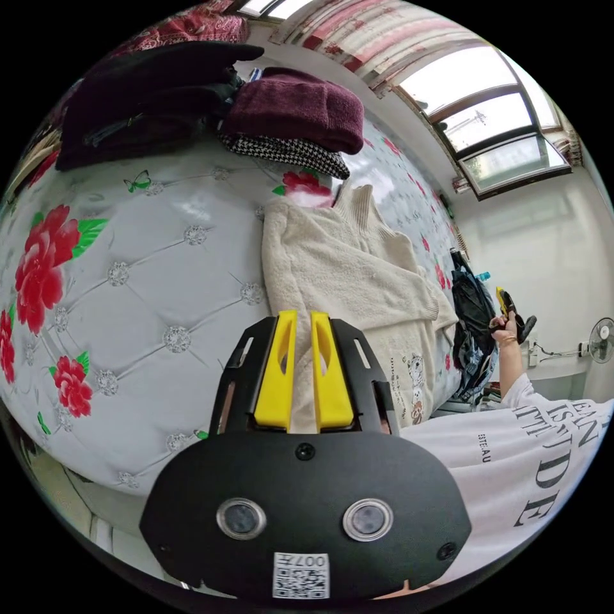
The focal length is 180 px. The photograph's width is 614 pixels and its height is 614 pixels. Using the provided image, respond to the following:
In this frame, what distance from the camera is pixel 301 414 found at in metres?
0.23

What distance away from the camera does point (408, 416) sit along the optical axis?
36.8 centimetres

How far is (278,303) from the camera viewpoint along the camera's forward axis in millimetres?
244

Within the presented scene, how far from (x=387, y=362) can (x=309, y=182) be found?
0.43m

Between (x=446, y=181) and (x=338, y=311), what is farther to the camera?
(x=446, y=181)

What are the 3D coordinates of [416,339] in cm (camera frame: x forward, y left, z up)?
(43.2, -28.6, -7.1)

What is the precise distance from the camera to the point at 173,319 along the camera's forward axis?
178 millimetres

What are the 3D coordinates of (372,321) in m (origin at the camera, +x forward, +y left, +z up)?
(0.335, -0.121, -0.016)

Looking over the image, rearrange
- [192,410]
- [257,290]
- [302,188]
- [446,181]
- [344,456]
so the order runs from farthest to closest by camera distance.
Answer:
[446,181] > [302,188] > [257,290] > [192,410] > [344,456]

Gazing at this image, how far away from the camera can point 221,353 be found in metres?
0.20

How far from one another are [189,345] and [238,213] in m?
0.20

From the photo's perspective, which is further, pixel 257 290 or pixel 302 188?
pixel 302 188

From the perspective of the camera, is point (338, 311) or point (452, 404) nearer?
point (338, 311)

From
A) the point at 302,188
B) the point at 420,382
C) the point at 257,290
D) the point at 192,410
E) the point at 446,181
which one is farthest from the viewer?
the point at 446,181

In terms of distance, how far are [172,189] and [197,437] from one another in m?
0.34

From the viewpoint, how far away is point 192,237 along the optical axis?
0.20 metres

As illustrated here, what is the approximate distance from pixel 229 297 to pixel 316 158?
34.0 cm

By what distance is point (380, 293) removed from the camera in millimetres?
362

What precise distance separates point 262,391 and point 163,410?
19.2cm

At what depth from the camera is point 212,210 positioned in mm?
219

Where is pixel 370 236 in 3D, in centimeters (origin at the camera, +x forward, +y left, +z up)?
(41.4, -15.3, 19.0)

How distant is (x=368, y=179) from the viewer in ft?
1.64

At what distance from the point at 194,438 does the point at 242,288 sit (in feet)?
0.68
